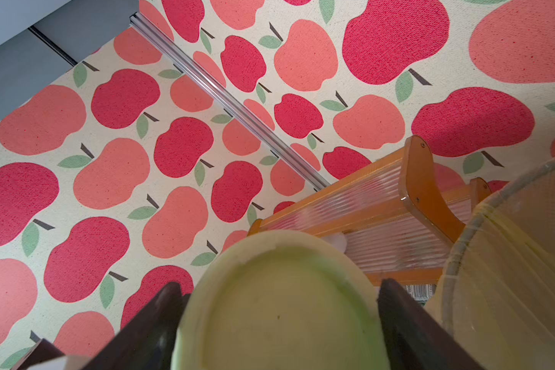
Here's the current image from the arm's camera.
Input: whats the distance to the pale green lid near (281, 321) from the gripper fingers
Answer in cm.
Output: 0.8 centimetres
